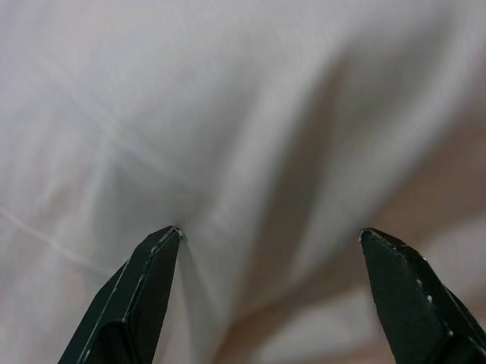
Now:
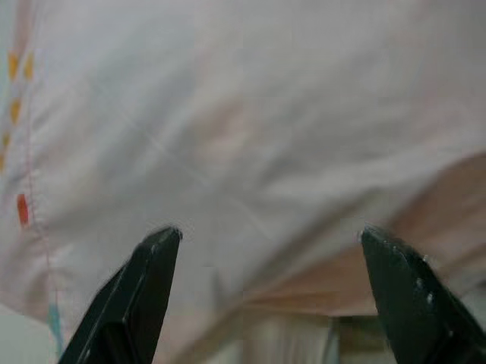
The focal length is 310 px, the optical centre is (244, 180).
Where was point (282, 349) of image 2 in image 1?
out of view
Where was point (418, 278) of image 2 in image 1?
on the gripper
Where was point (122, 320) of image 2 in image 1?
on the gripper
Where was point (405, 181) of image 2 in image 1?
hidden
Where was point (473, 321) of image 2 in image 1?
on the gripper
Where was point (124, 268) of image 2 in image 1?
on the gripper
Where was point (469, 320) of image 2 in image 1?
on the gripper
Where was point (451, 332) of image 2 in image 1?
on the gripper
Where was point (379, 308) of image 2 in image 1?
on the gripper
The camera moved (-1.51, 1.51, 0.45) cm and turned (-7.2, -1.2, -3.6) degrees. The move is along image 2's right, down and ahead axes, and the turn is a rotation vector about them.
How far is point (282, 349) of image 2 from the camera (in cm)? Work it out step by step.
In image 1: out of view, so can't triangulate
Estimated depth ≈ 22.1 cm
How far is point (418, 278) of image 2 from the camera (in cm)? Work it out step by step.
In image 1: it moves with the camera, so can't triangulate
Estimated depth ≈ 7.8 cm
